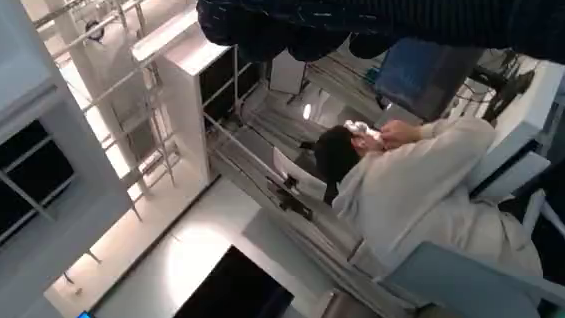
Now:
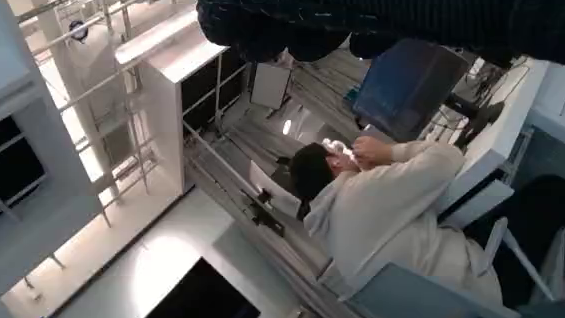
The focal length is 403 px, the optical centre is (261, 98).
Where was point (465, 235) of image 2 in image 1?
[500, 209]
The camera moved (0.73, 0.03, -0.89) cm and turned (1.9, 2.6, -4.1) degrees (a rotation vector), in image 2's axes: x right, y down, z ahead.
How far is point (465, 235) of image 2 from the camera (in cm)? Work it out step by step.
Same point in image 1: (500, 209)
Lens distortion: small
With the camera's turn undone = (500, 209) rotated by (-1.9, -2.6, 4.1) degrees = (469, 237)
Disparity in x = 469 - 465 = 4 px, too small to triangulate
Depth ~ 113.5 cm
